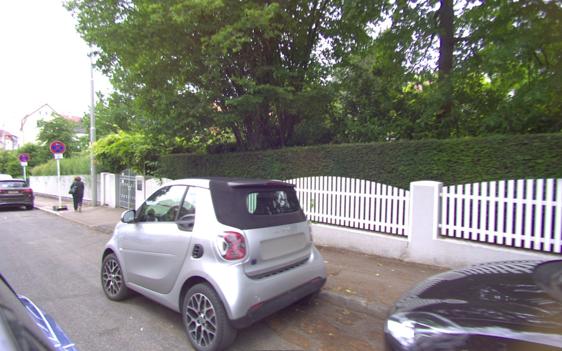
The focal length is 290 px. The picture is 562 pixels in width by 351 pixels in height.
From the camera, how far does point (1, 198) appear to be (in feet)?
46.3

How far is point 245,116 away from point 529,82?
6.00 metres

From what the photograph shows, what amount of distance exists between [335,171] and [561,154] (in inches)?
137

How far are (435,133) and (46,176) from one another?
27304 millimetres

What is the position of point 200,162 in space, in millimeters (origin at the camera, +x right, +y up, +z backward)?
(-2523, 374, -9633)

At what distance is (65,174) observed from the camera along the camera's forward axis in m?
19.8

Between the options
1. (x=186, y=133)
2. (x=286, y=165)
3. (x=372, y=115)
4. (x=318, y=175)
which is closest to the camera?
(x=318, y=175)

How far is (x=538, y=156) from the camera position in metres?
4.17

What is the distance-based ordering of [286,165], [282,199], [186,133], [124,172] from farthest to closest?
[124,172], [186,133], [286,165], [282,199]

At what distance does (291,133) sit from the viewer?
9.84 m

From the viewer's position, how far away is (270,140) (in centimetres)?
983

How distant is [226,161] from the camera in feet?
28.4

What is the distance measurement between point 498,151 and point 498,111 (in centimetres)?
182

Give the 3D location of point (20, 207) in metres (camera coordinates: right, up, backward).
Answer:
(-12.91, -1.64, -14.72)

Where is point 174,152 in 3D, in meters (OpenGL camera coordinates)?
(-4.40, 0.91, -12.56)

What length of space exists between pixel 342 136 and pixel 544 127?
13.8 ft

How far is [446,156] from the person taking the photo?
492 cm

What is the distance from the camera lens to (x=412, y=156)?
5301 mm

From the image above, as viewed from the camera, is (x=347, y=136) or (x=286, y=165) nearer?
(x=286, y=165)

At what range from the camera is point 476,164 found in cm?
468

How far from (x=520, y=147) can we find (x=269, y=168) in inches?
196

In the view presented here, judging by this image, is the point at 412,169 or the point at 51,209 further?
the point at 51,209

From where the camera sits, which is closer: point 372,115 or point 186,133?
point 372,115
